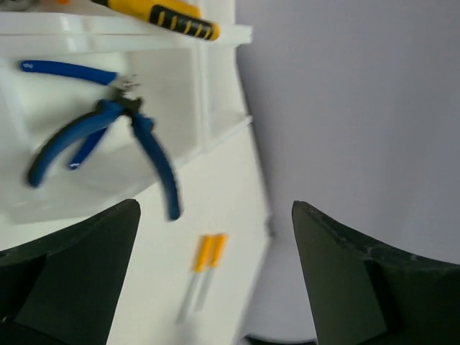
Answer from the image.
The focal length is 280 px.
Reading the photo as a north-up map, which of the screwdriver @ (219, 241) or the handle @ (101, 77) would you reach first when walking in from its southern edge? The screwdriver
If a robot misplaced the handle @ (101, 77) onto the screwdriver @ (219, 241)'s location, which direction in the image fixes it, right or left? Left
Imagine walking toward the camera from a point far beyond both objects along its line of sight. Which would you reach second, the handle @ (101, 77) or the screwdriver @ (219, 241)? The handle
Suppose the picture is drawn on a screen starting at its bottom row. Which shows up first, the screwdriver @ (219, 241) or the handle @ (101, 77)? The screwdriver
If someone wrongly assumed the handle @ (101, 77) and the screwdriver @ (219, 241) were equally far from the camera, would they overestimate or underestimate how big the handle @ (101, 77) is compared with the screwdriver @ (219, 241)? Overestimate
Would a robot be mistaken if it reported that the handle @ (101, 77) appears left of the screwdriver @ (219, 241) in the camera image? No
